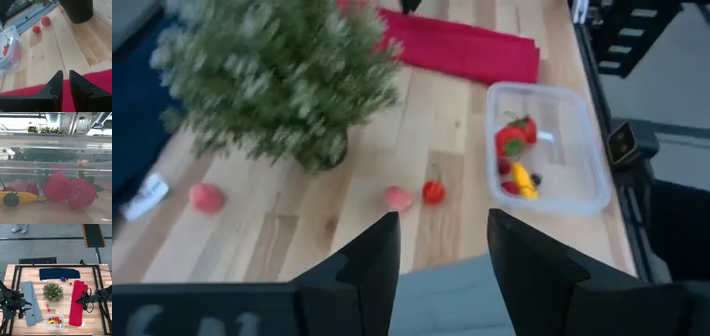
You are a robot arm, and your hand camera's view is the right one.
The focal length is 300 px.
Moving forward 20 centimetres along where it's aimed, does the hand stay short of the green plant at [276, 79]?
no

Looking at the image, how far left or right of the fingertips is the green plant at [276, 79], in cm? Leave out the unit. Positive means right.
-10.7

